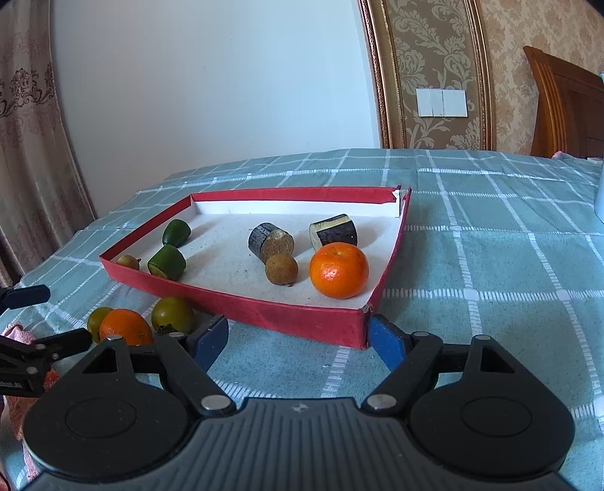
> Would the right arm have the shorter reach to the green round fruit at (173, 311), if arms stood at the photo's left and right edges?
no
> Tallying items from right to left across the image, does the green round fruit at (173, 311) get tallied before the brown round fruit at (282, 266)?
no
